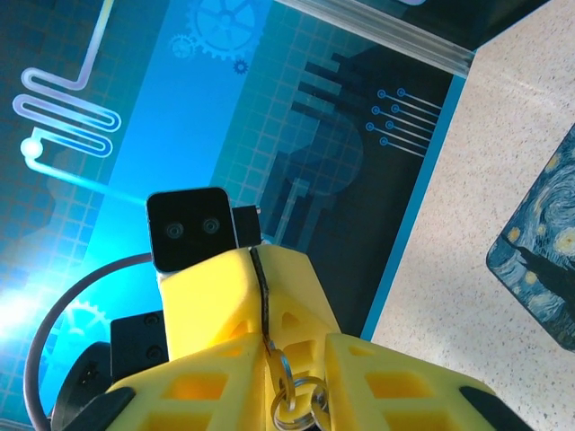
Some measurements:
Query: Estimate how far from the lens the patterned box @ (539, 260) is. I need it in cm. Just the number.
Result: 27.9
Query: What depth would a depth sensor at the camera report for the spot at (27, 212) (cm)? Just the number.
Result: 69.4
Query: Distance of the spot at (80, 329) from the lens (cm)? Just the number.
Result: 71.7
Query: From the camera, how far is the spot at (486, 217) (cm)? Just the number.
Result: 47.9
Query: Report the point-to-point distance between the spot at (87, 352) and the patterned box @ (539, 260). I need it in cm. Just the number.
Result: 33.0
